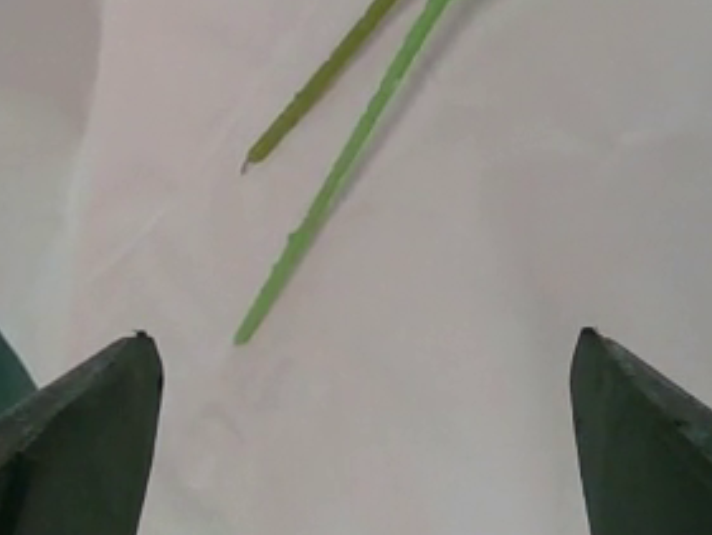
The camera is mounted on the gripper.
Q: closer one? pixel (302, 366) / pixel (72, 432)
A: pixel (72, 432)
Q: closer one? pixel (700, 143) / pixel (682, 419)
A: pixel (682, 419)
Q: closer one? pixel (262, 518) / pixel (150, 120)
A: pixel (262, 518)
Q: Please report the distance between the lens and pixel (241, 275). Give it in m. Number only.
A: 0.385
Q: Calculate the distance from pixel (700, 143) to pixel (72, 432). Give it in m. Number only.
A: 0.175
